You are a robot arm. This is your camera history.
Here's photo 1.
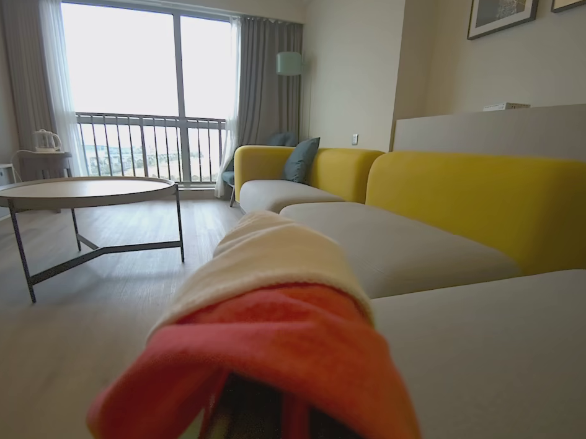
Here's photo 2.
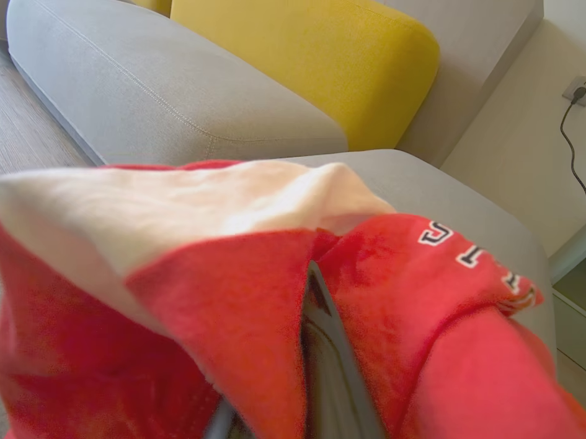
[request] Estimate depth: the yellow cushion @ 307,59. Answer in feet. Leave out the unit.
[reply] 3.0
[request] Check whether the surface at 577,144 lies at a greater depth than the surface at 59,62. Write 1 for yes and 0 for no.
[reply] 1
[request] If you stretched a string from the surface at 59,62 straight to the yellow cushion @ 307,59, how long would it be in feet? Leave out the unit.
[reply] 2.1
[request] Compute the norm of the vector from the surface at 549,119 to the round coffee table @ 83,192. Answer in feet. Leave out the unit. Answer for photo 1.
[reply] 6.1
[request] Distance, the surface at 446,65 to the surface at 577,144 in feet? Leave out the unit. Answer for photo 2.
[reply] 1.7
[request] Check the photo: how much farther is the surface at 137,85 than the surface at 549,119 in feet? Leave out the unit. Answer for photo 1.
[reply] 6.8
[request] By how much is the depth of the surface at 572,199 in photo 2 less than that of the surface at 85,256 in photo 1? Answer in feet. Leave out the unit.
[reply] 1.7
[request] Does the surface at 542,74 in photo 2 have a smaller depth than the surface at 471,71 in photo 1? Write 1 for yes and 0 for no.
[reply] 1
